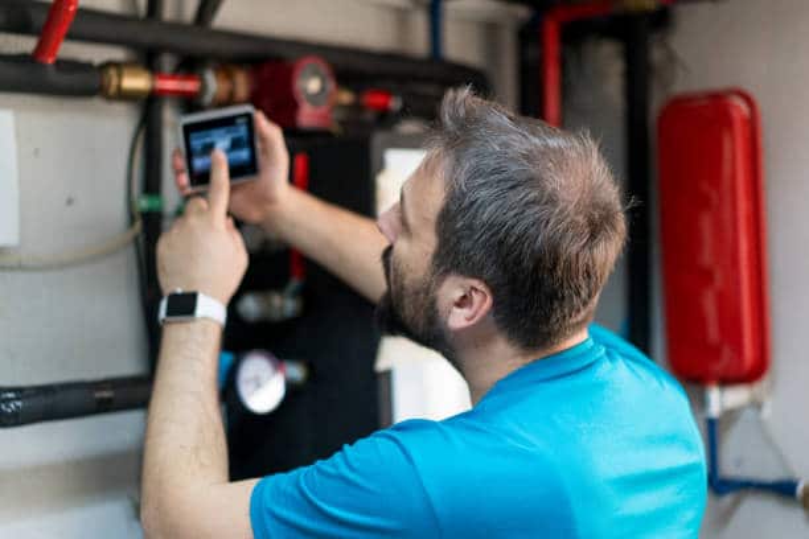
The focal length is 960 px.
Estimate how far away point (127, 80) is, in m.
1.303
